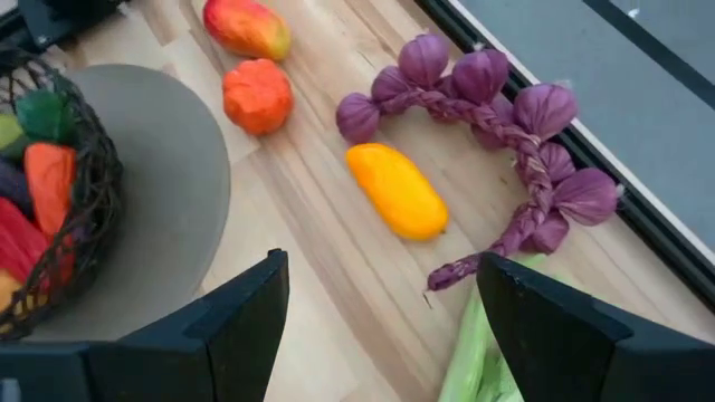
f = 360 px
**Question:** Exceeds 30 mm in width: the yellow fruit seen at (398, 191)?
**Answer:** Yes.

**Question:** how long is the yellow fruit seen at (398, 191)
Reply in plain English.
**Answer:** It's about 110 mm long.

